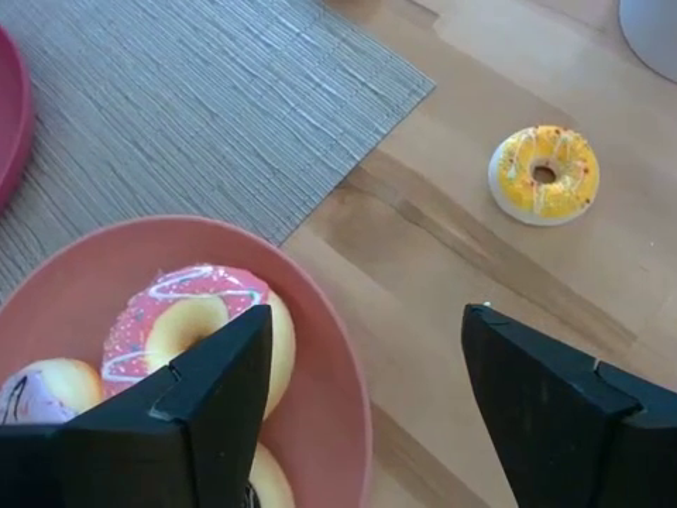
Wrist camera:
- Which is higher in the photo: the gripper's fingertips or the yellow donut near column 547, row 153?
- the yellow donut near column 547, row 153
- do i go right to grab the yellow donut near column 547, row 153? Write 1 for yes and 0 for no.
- 1
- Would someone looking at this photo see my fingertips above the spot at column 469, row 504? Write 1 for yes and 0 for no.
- 1
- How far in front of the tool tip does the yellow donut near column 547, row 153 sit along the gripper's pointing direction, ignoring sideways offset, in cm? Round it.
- 12 cm
